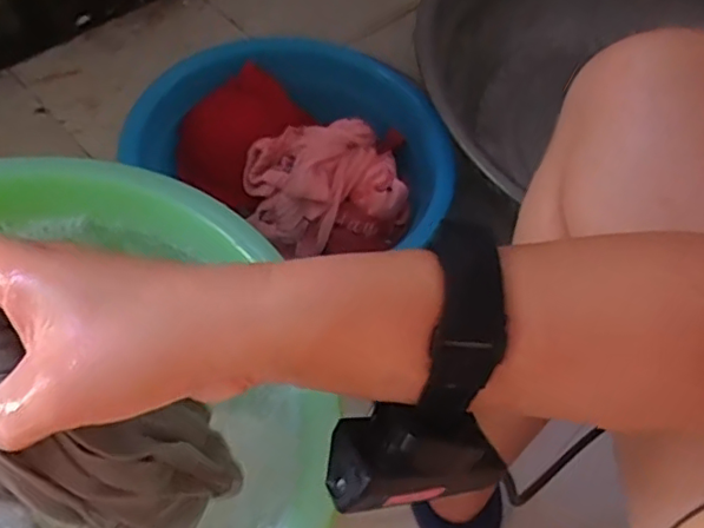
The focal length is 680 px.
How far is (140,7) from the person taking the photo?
1.059 meters

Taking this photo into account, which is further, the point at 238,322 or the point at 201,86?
the point at 201,86

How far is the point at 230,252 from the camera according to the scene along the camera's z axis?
1.925 ft

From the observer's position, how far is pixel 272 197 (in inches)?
30.87

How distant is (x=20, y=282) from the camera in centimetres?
22.8

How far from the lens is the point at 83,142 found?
90.5cm

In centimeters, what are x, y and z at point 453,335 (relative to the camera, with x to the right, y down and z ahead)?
(3.6, 2.6, 24.2)

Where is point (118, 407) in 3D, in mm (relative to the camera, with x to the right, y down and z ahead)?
(-73, 45, 216)

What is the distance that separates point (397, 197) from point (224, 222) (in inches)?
9.10

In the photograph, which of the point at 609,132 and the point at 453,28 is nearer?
the point at 609,132

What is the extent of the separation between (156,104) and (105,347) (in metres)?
0.620

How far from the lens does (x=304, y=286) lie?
0.229 meters

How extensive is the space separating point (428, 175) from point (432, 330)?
0.627 metres

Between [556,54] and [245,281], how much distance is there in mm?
868

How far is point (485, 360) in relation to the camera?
0.243 metres

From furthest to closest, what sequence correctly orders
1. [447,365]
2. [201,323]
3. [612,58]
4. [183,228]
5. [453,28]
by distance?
[453,28]
[183,228]
[612,58]
[447,365]
[201,323]

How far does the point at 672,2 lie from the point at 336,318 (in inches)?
33.54

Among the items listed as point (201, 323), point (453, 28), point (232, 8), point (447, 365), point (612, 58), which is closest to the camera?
point (201, 323)

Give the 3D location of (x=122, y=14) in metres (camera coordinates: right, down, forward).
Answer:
(-0.348, -0.378, 1.049)

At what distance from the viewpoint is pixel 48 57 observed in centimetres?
101.0

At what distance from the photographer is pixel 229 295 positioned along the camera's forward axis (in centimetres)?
22.3

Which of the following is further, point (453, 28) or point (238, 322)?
point (453, 28)

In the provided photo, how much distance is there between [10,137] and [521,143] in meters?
0.679
